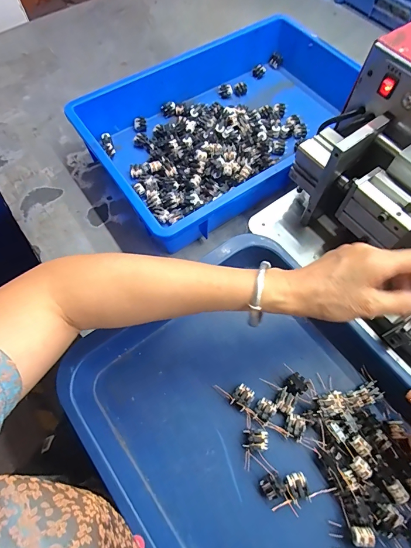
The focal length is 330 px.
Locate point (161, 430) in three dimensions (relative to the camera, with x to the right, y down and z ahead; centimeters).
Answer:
(-4.6, 16.3, 34.5)

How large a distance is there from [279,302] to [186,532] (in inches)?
9.17

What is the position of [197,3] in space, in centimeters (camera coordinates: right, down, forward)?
(-1.8, -58.8, 71.9)

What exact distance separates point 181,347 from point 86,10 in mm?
796

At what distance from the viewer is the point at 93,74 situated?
2.131ft

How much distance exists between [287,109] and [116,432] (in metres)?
0.573

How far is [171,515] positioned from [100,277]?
23.9 centimetres

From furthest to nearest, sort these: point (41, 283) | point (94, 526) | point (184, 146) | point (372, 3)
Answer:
point (372, 3)
point (184, 146)
point (41, 283)
point (94, 526)

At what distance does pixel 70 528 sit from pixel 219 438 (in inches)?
6.70

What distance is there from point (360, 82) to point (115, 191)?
1.181 feet

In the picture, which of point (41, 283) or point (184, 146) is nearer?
point (41, 283)

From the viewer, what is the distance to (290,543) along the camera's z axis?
301mm

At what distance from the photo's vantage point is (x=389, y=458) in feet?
1.041

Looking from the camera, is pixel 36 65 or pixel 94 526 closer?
pixel 94 526

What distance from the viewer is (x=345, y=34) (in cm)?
67.8

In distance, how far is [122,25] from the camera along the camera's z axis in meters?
0.695

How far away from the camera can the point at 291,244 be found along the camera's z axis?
44.0cm

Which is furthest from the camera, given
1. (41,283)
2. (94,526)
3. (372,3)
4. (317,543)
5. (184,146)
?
(372,3)

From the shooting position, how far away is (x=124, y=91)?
1.716 feet

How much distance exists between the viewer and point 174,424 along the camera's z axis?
34.7cm

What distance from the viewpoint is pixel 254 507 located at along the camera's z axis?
1.030 feet

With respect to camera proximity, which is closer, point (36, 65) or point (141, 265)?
point (141, 265)

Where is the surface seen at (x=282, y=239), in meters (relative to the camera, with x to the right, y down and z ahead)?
(0.102, -0.046, 0.437)
